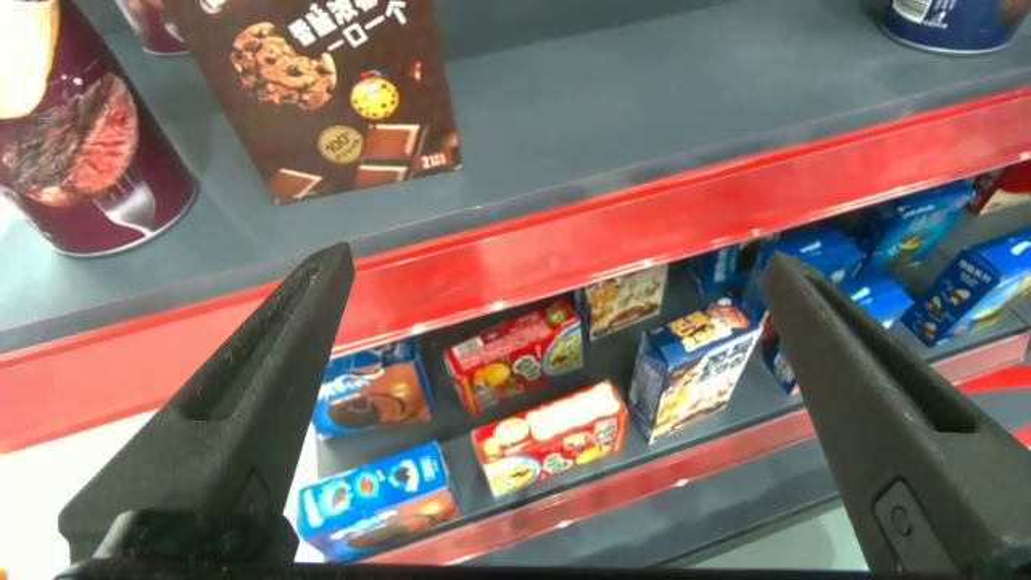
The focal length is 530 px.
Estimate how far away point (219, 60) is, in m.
0.209
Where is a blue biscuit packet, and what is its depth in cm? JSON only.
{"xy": [983, 282], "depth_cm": 57.1}
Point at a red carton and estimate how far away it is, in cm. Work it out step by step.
Location: (564, 434)
Edge pixels: (482, 465), (627, 411)
Apparent size = sqrt((627 - 482)^2 + (465 - 411)^2) = 155 px
Actual size: about 16.3 cm
Depth = focal length * actual size / apparent size = 530 * 16.3 / 155 = 55.7 cm
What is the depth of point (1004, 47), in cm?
30.5
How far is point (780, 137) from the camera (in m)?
0.280
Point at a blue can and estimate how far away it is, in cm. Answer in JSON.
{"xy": [946, 26], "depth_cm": 29.6}
